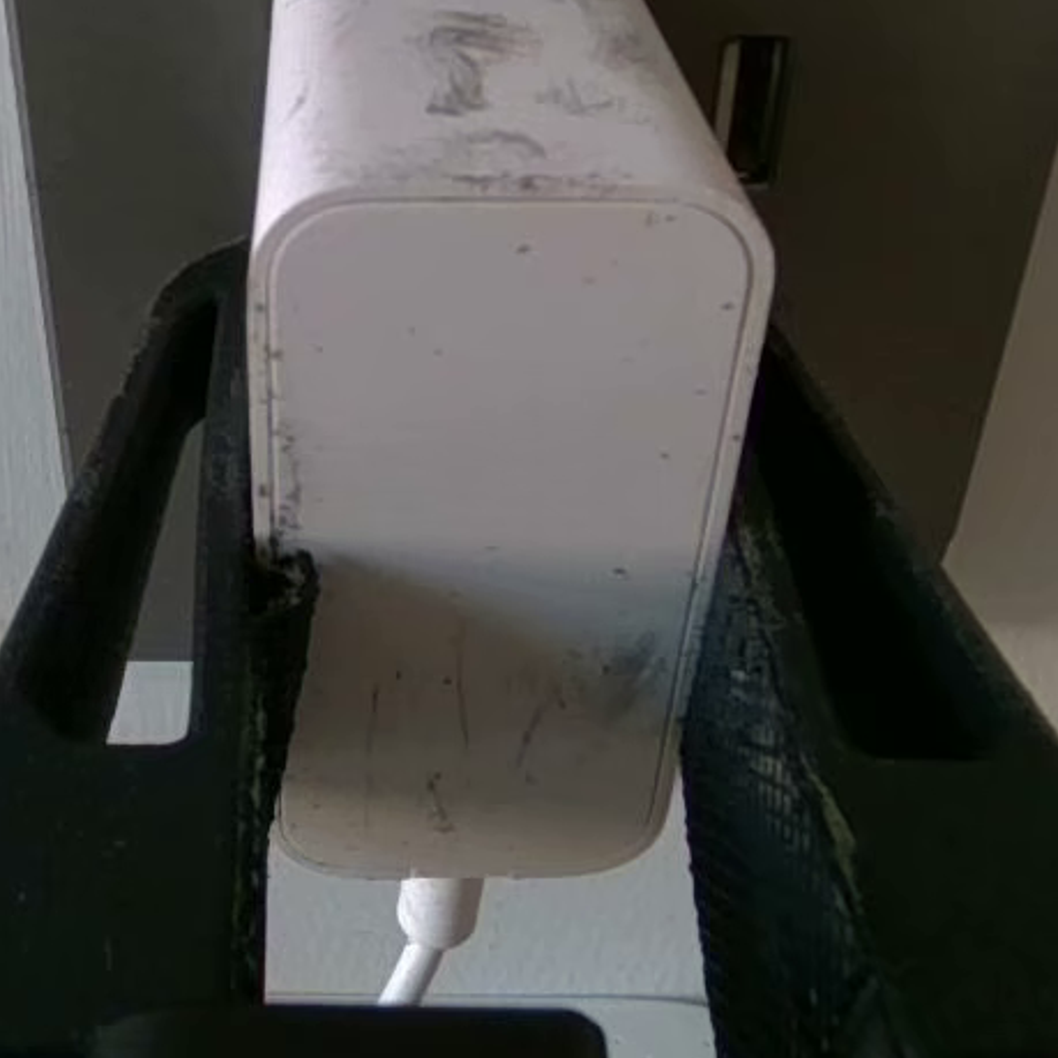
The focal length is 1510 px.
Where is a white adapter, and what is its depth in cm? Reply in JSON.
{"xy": [512, 254], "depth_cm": 8.7}
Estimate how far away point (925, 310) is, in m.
0.140
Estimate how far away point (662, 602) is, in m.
0.100
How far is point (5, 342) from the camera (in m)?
0.156
